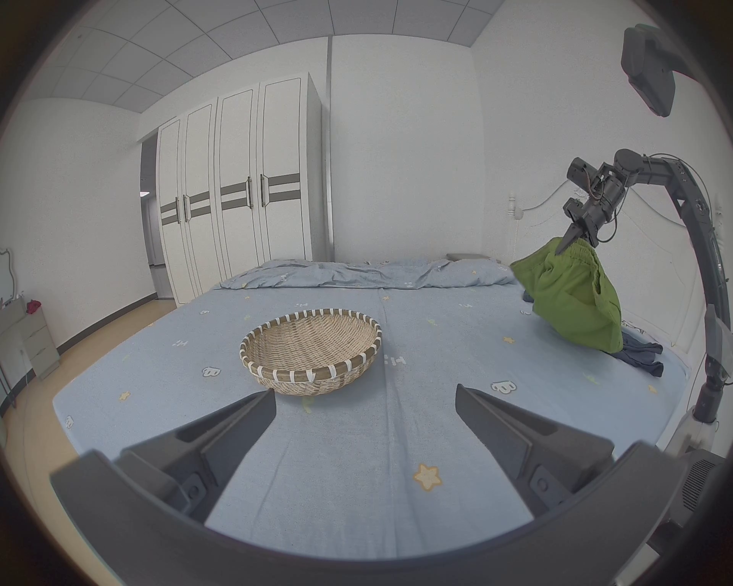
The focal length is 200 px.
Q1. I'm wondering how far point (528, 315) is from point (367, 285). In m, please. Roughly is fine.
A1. 0.67

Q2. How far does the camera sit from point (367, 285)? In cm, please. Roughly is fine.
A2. 91

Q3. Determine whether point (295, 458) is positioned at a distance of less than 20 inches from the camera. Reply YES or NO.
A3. YES

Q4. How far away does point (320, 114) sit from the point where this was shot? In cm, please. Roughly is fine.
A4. 140

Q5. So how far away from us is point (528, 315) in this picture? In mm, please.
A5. 585

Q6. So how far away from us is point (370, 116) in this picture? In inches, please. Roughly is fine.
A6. 59

